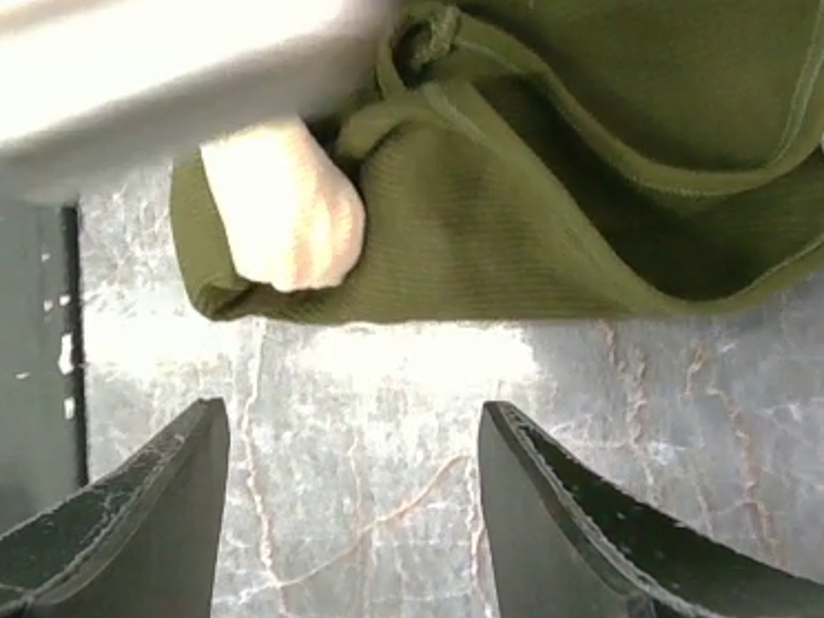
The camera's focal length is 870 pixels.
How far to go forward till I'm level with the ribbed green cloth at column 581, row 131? 7.3 centimetres
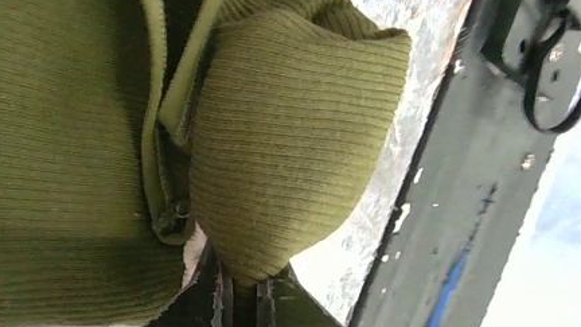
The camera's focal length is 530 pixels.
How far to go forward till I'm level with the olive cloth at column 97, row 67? 1.3 centimetres
